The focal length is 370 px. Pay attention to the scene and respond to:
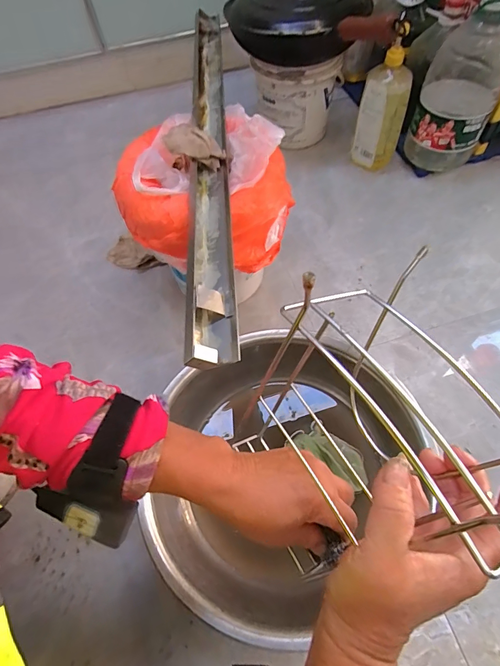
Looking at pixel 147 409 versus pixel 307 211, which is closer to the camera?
pixel 147 409

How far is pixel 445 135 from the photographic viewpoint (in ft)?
2.614

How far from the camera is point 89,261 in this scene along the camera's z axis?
2.727ft

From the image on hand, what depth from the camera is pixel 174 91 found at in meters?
1.181

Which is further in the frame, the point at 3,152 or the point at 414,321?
the point at 3,152

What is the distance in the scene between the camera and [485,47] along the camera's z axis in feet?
2.332

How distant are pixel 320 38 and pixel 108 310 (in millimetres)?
671

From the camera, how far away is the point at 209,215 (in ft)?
1.645

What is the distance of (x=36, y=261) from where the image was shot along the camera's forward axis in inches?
33.04

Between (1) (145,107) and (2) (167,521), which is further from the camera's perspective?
(1) (145,107)

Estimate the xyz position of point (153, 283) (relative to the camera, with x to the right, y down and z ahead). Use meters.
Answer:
(-0.204, -0.104, 0.781)

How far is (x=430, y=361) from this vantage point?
0.652 m

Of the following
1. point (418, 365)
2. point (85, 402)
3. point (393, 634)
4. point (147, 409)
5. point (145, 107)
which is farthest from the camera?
point (145, 107)

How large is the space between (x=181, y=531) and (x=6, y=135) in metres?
1.233

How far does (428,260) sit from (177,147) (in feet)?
1.783

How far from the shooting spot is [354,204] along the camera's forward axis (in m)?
0.875

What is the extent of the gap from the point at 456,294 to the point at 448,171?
37.6 cm

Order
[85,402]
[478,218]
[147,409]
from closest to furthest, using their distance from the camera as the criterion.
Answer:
[85,402] < [147,409] < [478,218]

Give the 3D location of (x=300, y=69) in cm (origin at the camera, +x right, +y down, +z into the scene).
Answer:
(11.0, -57.9, 81.4)

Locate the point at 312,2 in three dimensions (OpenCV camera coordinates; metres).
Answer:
(0.124, -0.656, 0.735)

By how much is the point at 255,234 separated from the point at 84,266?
47.1 centimetres

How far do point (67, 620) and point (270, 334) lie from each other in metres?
0.474

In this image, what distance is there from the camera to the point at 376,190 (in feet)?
2.944
